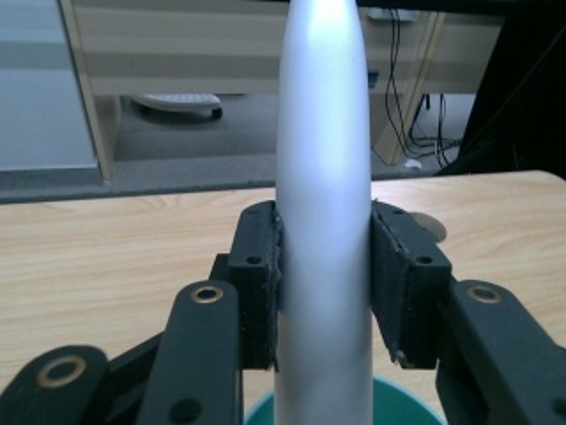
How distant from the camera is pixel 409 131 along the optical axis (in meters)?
1.58

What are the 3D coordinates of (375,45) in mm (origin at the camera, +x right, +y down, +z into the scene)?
(309, -558, 1278)

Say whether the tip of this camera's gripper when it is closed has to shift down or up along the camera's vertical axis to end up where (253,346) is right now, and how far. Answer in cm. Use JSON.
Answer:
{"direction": "down", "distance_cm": 1.9}

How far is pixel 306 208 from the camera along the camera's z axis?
0.298 feet

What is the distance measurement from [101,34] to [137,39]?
0.10 m

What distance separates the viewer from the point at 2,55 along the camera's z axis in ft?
3.43

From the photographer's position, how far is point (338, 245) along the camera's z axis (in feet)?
0.30

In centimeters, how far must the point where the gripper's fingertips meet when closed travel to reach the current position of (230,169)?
139.8

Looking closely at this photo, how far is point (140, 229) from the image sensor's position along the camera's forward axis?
0.35 meters

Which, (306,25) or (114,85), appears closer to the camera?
(306,25)

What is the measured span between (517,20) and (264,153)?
0.95m

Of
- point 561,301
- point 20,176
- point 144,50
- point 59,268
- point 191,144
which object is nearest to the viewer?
point 59,268

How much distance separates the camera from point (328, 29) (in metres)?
0.09

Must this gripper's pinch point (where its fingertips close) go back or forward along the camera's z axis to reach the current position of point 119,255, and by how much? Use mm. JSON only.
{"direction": "forward", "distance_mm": 205}

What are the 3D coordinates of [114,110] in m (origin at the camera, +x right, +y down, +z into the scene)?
(-0.695, -0.418, 1.569)

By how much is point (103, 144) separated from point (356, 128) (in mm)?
1384

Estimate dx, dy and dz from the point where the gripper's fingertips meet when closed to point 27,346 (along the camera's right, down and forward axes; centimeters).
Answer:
(-17.7, 8.0, 13.5)

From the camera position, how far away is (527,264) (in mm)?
359

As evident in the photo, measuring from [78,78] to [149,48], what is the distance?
228 mm

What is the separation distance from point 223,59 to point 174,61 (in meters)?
0.15

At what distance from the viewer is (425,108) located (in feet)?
5.53

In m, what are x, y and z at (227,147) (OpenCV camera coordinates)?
(-0.234, -0.270, 1.607)

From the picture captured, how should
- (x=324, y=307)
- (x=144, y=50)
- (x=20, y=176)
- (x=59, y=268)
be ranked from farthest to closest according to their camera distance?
(x=20, y=176)
(x=144, y=50)
(x=59, y=268)
(x=324, y=307)

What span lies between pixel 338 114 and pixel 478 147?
1301 mm

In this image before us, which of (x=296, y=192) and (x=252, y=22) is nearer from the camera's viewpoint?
(x=296, y=192)

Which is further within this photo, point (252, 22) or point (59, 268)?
point (252, 22)

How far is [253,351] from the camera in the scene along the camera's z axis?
2.96 inches
